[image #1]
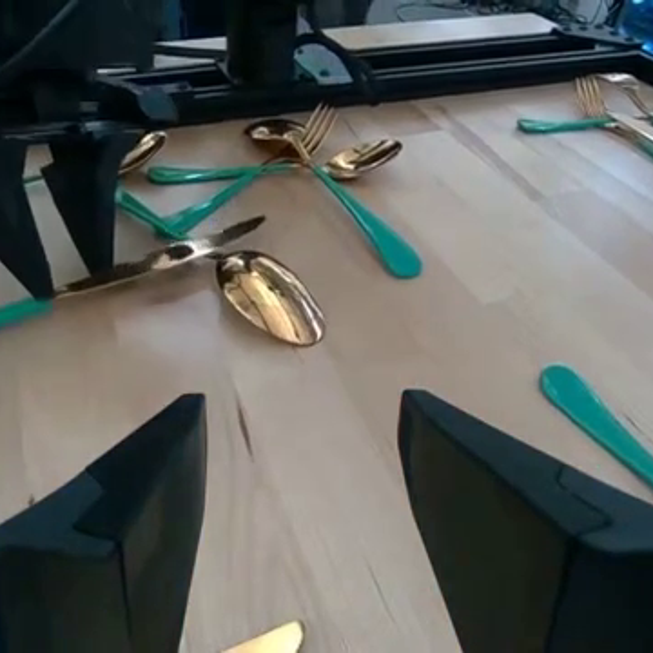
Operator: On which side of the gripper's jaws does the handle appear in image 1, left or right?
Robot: right
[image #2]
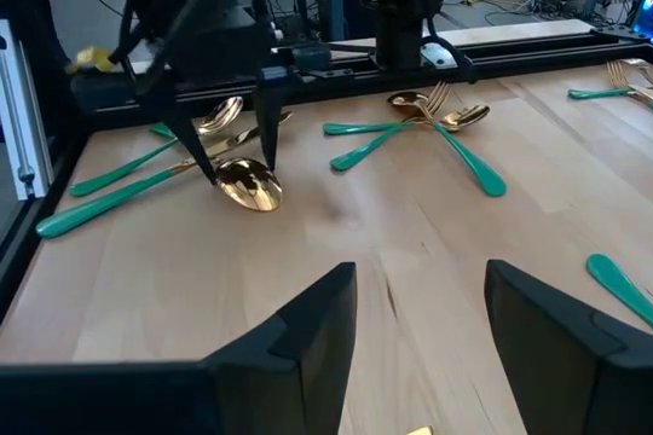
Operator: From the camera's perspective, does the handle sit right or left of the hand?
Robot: left
